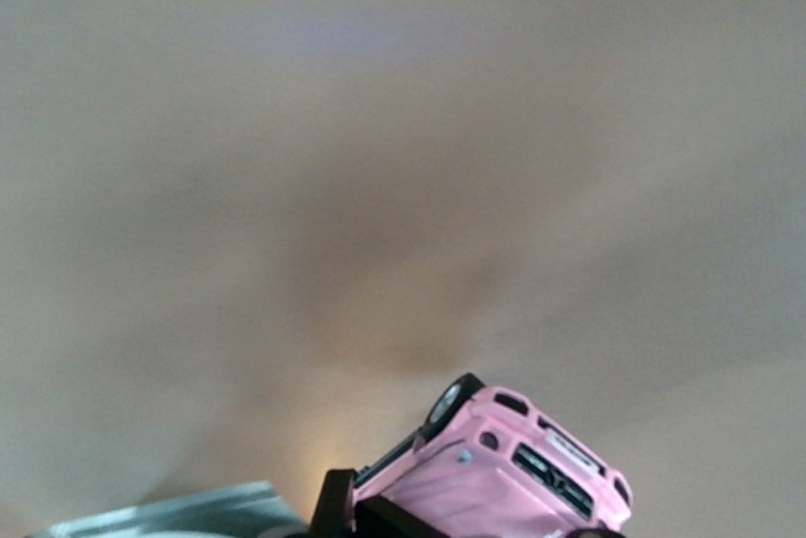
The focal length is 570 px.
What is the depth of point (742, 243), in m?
0.173
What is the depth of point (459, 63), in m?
0.147
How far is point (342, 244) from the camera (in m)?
0.188
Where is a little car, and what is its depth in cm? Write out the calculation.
Location: (492, 472)
Edges: (409, 436), (620, 524)
Size in the image = √((620 - 409)² + (524 - 436)²) = 229 px
True size ≈ 5.8 cm
Depth = focal length × true size / size in the image = 570 × 5.8 / 229 = 14.4 cm
